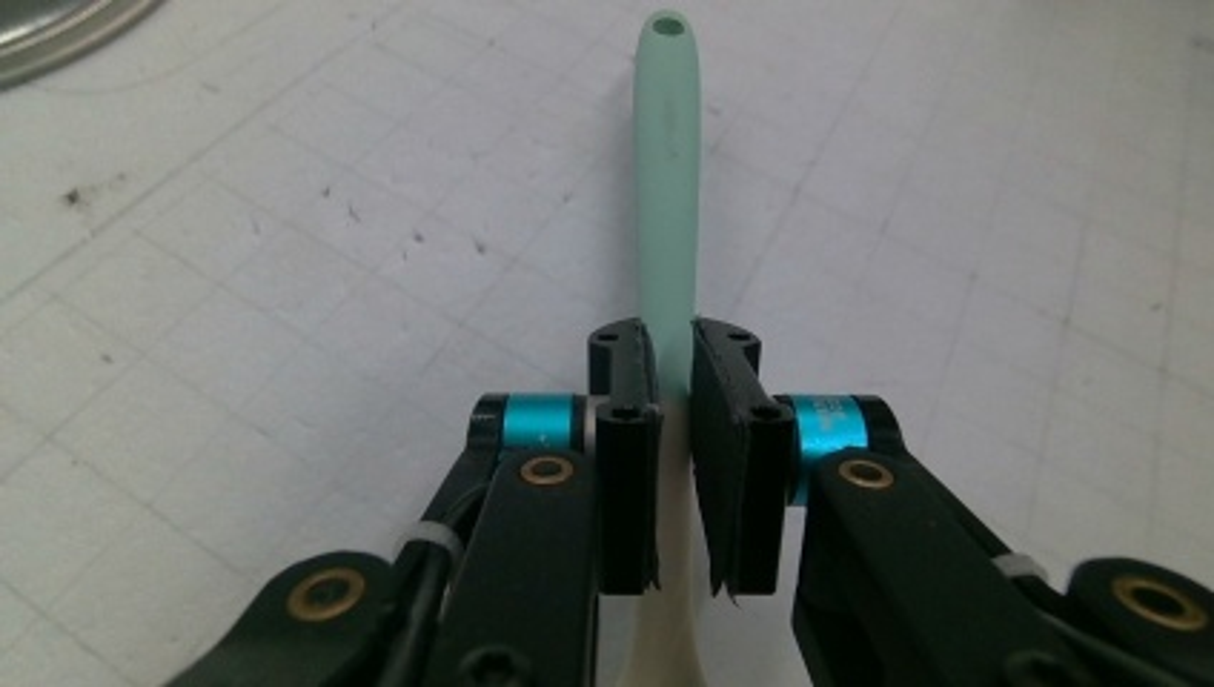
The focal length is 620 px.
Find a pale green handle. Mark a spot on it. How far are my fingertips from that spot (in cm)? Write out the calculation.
Where the fingertips would meet: pixel (660, 384), depth: about 11.4 cm
Pale green handle: pixel (662, 87), depth: about 14.2 cm
Forward = object depth - fingertip depth = 14.2 - 11.4 = 2.8 cm
Right of the fingertips: about 0.3 cm
Down from the fingertips: about -6.6 cm
Distance = sqrt(forward^2 + right^2 + down^2) = sqrt(2.8^2 + 0.3^2 + (-6.6)^2) = 7.2 cm
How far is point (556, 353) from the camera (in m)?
0.132
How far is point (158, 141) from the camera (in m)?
0.148
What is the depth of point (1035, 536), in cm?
12.3
